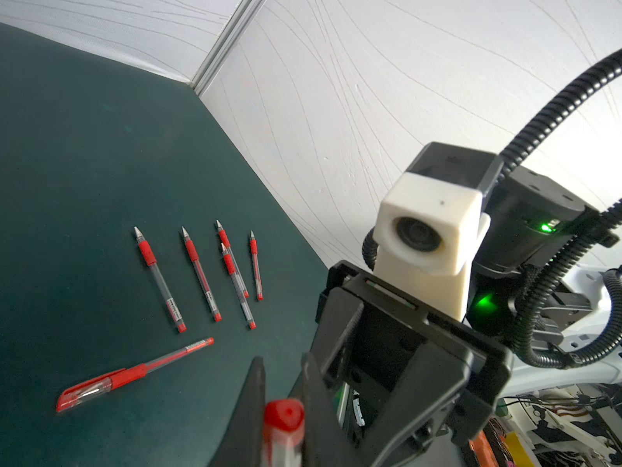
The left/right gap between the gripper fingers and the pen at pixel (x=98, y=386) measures 151 mm to the left.
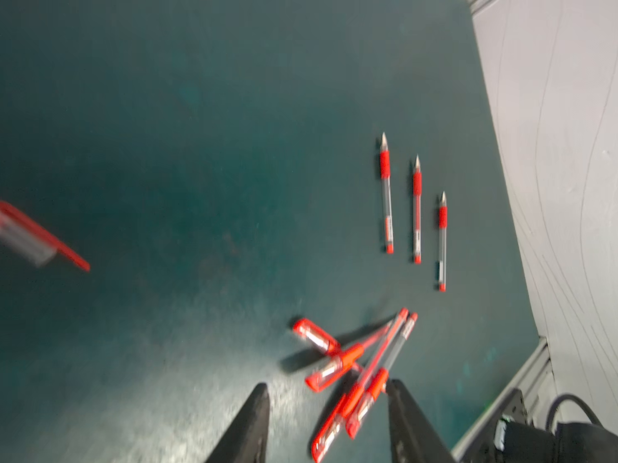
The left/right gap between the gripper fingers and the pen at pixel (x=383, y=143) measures 67 mm to the right.
